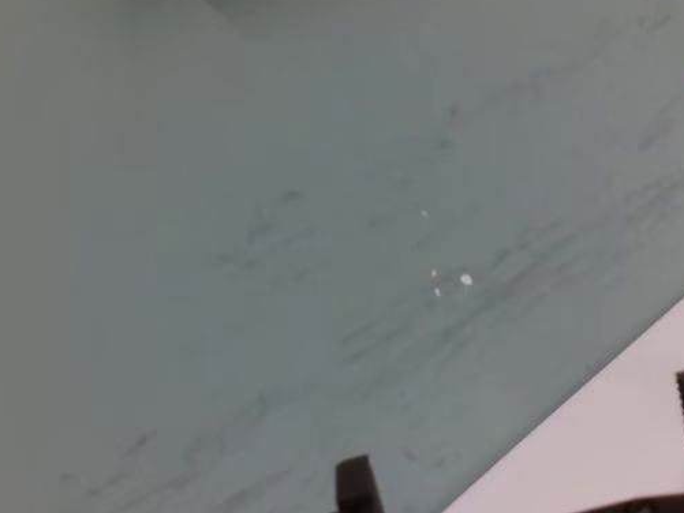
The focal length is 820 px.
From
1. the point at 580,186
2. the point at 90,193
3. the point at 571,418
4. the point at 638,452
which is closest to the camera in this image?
the point at 90,193

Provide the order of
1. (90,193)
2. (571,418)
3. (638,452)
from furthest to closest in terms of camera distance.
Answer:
1. (571,418)
2. (638,452)
3. (90,193)

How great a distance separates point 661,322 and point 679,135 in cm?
16.0

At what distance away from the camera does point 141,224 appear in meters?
0.490

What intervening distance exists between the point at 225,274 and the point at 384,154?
5.60 inches

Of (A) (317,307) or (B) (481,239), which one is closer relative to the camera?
(A) (317,307)

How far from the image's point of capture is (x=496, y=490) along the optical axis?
0.557m

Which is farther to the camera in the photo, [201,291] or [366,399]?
[366,399]

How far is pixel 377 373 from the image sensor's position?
1.827 ft

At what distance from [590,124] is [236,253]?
31.4 cm

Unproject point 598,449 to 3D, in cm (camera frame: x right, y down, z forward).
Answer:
(17.0, 12.8, 54.3)

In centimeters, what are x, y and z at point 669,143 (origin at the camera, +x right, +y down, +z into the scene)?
(27.3, -9.4, 69.5)

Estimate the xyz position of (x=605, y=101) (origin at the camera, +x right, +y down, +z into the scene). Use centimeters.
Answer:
(21.0, -12.3, 66.5)

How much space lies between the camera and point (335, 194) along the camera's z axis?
54.9cm

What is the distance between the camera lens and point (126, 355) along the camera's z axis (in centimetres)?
48.2

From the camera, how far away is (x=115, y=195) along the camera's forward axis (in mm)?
484

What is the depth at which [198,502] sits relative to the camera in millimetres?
496

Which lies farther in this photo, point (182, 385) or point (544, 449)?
point (544, 449)

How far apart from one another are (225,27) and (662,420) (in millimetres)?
377

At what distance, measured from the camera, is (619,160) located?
26.31 inches

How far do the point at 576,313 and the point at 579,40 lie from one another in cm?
21.4

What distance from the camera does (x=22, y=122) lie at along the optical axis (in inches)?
18.24

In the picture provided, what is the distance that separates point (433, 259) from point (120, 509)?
0.870 ft
